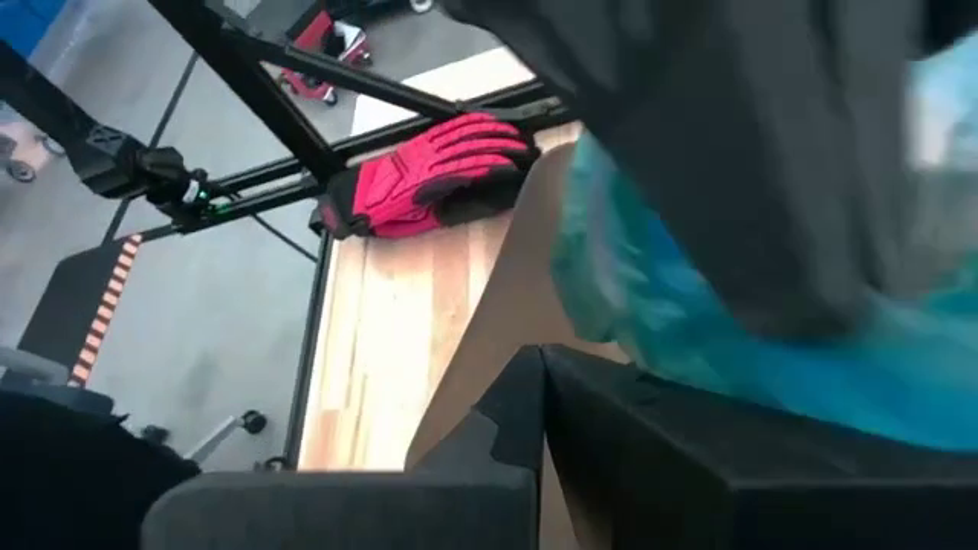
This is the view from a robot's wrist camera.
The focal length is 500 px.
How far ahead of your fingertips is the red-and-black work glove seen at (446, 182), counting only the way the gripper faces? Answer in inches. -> 16.6
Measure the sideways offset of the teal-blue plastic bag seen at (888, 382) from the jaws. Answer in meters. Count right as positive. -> 0.034
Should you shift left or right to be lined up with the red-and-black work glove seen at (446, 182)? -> left
